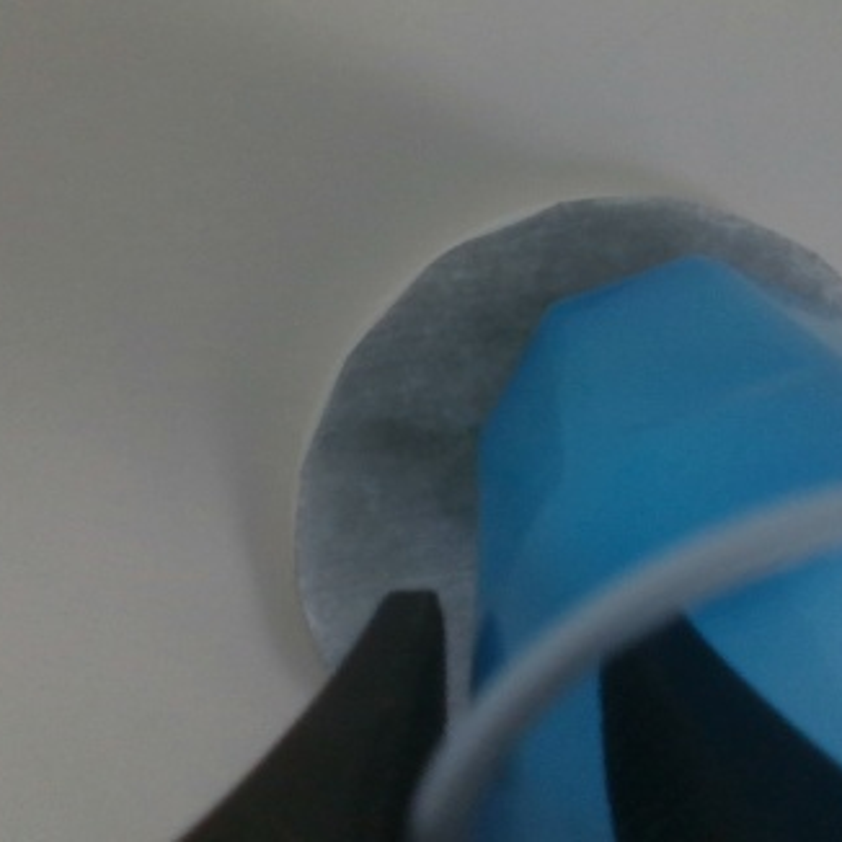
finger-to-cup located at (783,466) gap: 5.9 cm
